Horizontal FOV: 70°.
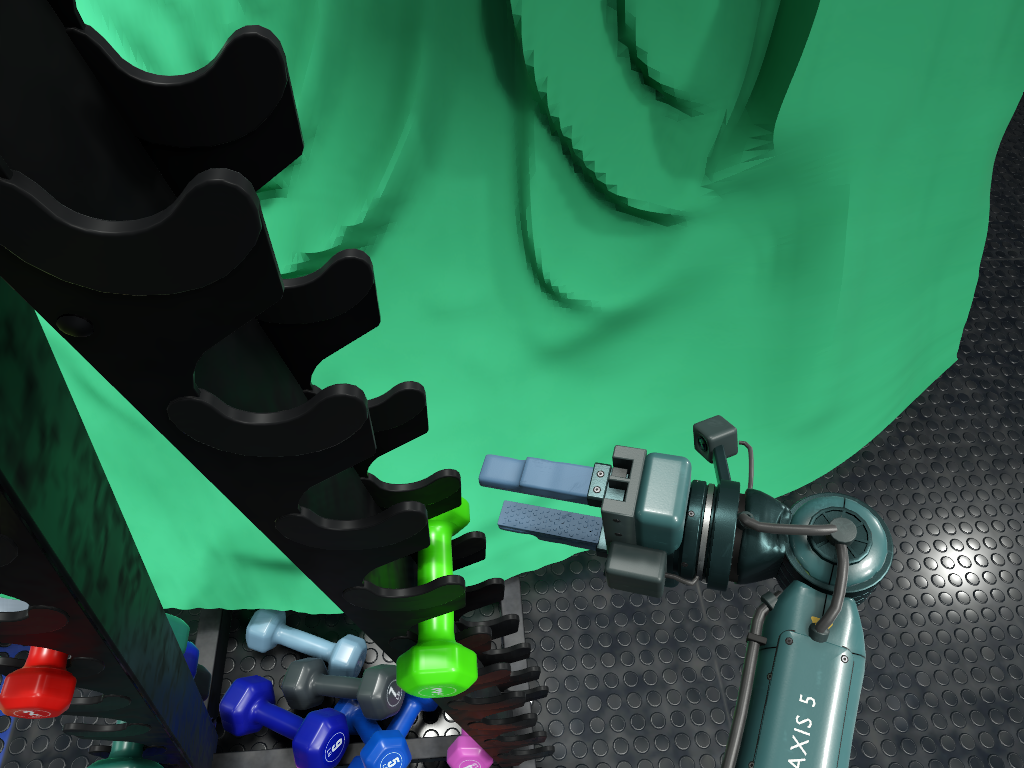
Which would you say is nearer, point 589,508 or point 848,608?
point 848,608

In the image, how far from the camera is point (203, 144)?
0.30 m

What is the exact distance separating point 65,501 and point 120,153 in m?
0.24

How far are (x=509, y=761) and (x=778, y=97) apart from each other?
1201mm

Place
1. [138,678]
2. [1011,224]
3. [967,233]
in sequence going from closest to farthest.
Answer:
[138,678], [967,233], [1011,224]

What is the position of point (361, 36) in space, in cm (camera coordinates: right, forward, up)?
(-24.5, 119.9, 56.7)

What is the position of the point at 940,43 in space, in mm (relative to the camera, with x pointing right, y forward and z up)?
(861, 1477, 684)

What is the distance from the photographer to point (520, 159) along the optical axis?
127.7 centimetres

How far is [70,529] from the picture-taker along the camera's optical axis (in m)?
0.45

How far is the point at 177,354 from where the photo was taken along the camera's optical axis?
0.28 metres

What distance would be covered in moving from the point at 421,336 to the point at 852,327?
884 millimetres

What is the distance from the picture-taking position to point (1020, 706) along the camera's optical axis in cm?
129.3

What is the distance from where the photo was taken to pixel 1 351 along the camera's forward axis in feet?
1.11

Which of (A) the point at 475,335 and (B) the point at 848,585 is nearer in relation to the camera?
(B) the point at 848,585

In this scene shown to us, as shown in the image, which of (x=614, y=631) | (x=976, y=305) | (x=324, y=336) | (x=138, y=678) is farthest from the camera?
(x=976, y=305)

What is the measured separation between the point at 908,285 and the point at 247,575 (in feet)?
4.78

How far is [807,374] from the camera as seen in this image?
1.46 meters

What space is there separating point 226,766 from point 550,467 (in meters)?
0.97

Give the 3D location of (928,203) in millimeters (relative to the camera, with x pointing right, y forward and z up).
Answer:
(904, 1596, 392)

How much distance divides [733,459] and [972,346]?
796 millimetres

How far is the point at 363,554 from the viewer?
0.45 m

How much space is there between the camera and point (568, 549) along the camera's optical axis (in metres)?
1.34

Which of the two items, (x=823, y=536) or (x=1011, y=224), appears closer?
(x=823, y=536)
